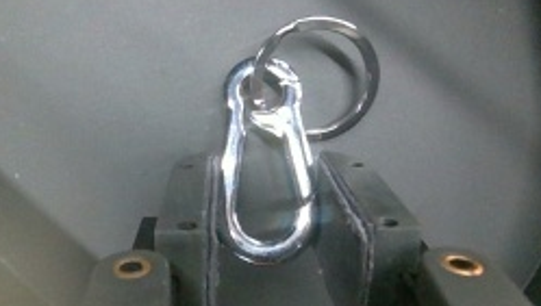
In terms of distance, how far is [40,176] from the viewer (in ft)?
0.371

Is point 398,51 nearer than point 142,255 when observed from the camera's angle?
No

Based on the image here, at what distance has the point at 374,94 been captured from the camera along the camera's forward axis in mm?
125

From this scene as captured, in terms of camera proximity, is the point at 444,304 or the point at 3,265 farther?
the point at 3,265

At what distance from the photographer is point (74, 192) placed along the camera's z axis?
0.114 m

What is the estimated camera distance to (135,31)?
4.57 inches

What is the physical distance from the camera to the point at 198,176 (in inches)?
3.50

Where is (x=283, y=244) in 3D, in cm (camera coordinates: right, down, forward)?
(0.3, 2.0, 10.1)

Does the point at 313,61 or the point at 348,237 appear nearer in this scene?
the point at 348,237

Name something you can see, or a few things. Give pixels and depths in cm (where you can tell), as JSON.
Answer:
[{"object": "silver carabiner clip", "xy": [268, 248], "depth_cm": 10.0}, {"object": "key ring", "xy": [357, 44]}]

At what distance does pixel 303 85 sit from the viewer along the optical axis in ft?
0.384

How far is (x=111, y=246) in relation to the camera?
0.380 feet

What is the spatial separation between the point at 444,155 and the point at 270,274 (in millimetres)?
56

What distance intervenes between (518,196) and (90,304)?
0.374ft

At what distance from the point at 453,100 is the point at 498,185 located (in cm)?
2.6

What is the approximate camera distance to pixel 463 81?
128 millimetres

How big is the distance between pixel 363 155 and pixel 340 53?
0.027m

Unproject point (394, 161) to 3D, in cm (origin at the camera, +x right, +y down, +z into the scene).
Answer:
(3.2, 0.2, 12.6)
